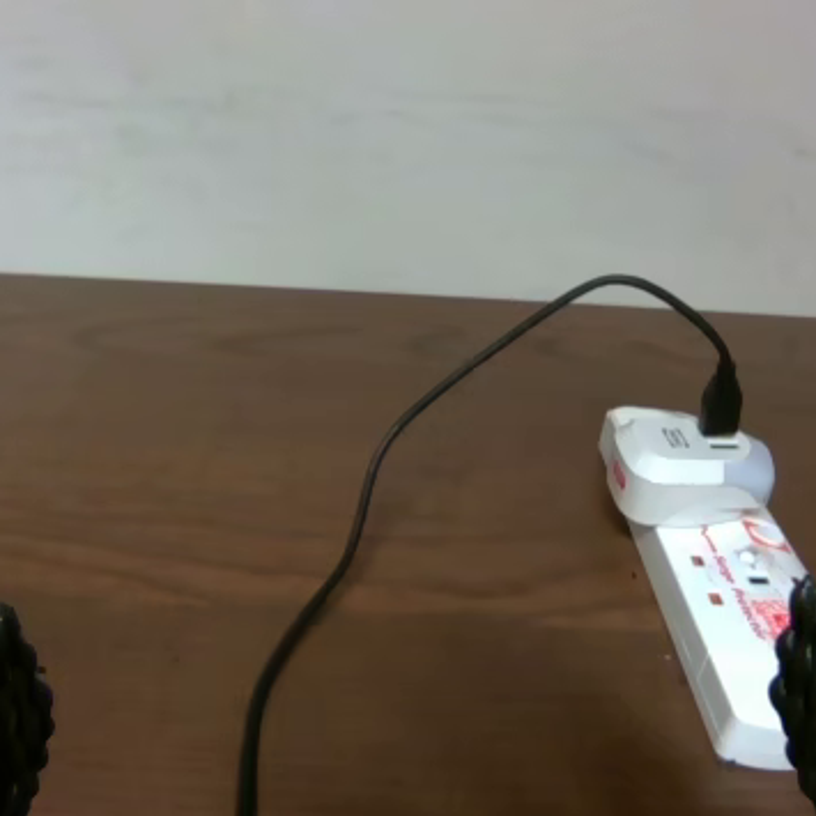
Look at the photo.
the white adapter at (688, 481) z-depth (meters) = 0.326
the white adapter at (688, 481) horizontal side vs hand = right
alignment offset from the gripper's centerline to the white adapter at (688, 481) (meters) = right by 0.128, down by 0.093
